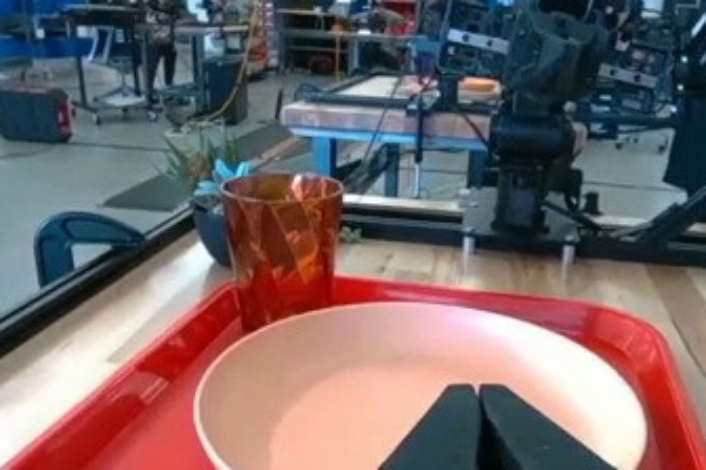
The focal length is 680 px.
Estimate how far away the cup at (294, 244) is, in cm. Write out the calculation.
Real span ~ 7.8 cm
Edge pixels: (232, 255), (336, 237)
Span in the image = sqrt((336 - 232)**2 + (255 - 237)**2) = 106 px
Depth = focal length * real span / span in the image = 680 * 7.8 / 106 = 50.0 cm
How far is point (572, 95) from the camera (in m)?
0.551
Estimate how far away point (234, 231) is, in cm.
50.2
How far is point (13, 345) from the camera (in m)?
0.497
